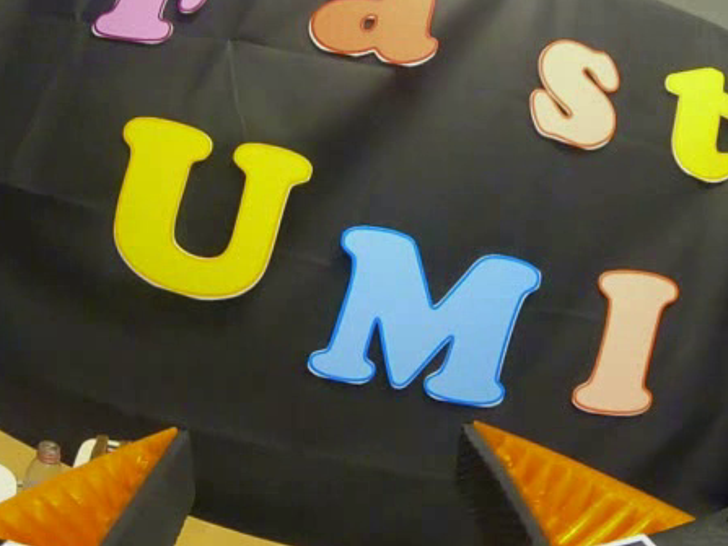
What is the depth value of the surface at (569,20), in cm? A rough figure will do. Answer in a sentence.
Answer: The surface at (569,20) appears at a camera distance of 89 cm.
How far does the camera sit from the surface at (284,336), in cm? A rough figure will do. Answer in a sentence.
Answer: The surface at (284,336) lies at roughly 86 cm from the camera.
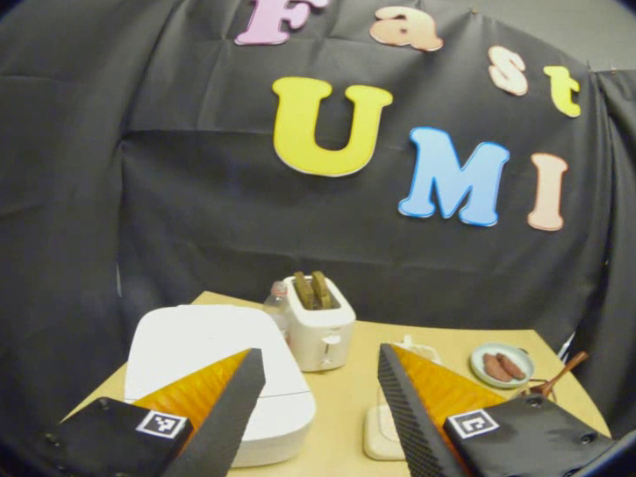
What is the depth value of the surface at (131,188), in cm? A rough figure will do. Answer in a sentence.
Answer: The surface at (131,188) appears at a camera distance of 84 cm.
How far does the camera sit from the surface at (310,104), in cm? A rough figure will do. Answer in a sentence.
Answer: The surface at (310,104) lies at roughly 77 cm from the camera.
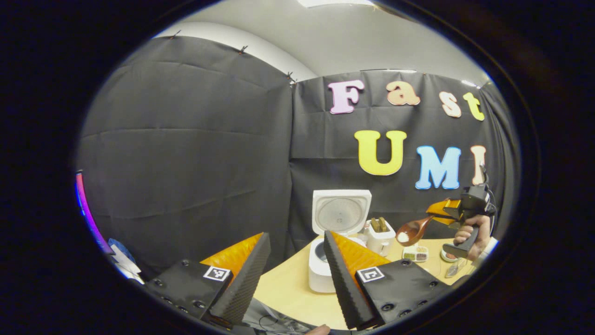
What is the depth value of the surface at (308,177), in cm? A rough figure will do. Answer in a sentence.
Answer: The surface at (308,177) appears at a camera distance of 118 cm.
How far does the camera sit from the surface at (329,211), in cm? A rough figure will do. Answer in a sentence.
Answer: The surface at (329,211) lies at roughly 64 cm from the camera.
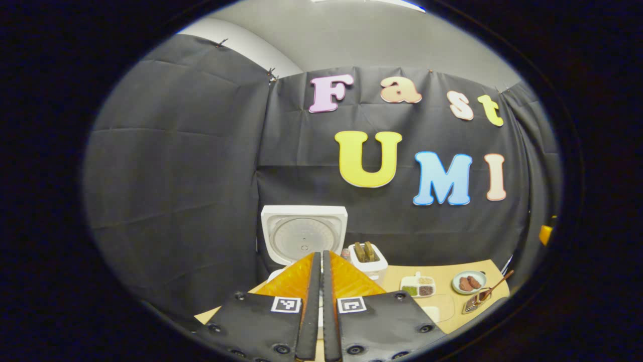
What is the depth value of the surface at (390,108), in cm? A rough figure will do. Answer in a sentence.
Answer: The surface at (390,108) appears at a camera distance of 81 cm.
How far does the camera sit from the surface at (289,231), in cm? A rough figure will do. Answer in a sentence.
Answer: The surface at (289,231) lies at roughly 49 cm from the camera.
